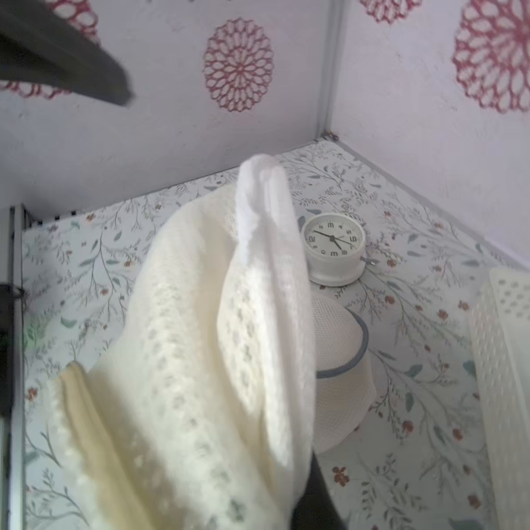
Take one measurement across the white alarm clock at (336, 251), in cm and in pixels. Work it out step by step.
Real size ≈ 11.9 cm
Opposite edges: (329, 213), (342, 285)
Size in pixels = √((342 − 329)² + (285 − 213)²) = 73 px
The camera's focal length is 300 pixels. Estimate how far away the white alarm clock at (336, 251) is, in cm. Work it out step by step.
Distance = focal length × real size / size in pixels = 300 × 11.9 / 73 = 48.9 cm
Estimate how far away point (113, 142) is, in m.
0.612
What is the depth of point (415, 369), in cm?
38.0
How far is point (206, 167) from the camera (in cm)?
75.1
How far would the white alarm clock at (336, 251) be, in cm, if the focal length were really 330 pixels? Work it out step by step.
Distance = focal length × real size / size in pixels = 330 × 11.9 / 73 = 53.8 cm
